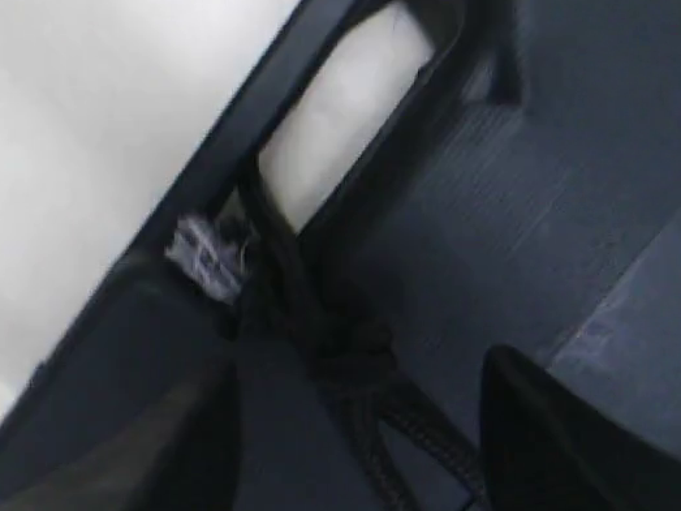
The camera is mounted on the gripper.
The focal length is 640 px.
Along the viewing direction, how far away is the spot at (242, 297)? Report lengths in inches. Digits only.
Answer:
6.3
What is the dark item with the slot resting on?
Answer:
A pale surface.
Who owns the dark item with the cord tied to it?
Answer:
I can't tell from the photo.
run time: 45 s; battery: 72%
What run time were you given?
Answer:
45 s
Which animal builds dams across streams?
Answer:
The beaver.
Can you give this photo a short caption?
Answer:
A dark cord is knotted through a slot in a dark item on a pale surface.
